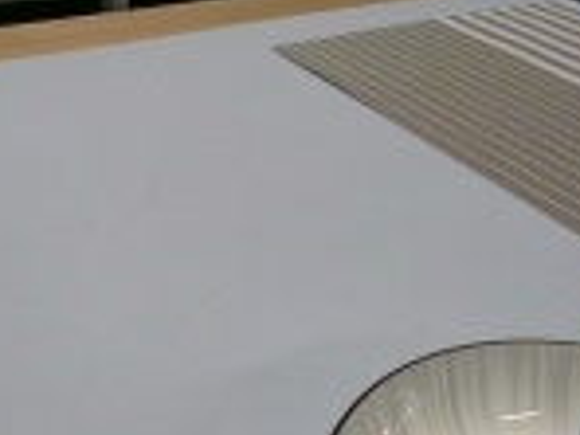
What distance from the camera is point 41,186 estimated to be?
1.237 ft

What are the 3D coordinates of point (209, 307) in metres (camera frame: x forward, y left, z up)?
(0.329, 0.032, -0.035)

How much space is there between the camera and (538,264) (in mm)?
400

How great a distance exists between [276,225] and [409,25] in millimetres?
300

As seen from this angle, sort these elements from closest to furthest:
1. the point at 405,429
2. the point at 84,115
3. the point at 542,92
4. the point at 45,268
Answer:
the point at 405,429 < the point at 45,268 < the point at 84,115 < the point at 542,92

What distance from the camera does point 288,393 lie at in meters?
0.298

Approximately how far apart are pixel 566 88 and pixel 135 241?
1.091 ft

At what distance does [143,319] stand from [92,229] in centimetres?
6.1

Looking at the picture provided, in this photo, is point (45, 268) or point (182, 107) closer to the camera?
point (45, 268)

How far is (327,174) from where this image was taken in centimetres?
43.7

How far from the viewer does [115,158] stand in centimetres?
41.2

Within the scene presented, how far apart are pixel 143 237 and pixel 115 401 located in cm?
9.9

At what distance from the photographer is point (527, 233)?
16.60 inches

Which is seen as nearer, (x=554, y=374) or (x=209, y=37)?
(x=554, y=374)

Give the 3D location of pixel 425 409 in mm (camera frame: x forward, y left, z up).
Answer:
(255, -37, -55)

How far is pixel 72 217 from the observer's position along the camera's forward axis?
36.2cm

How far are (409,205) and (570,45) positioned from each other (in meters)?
0.282

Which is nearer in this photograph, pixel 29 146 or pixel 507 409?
pixel 507 409

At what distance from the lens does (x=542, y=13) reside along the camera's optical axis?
70.2 centimetres

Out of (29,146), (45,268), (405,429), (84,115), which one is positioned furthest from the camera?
(84,115)

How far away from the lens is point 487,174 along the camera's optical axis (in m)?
0.465

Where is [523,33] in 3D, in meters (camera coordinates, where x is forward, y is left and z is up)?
(0.654, -0.157, 0.128)

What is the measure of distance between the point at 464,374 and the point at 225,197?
16.7cm
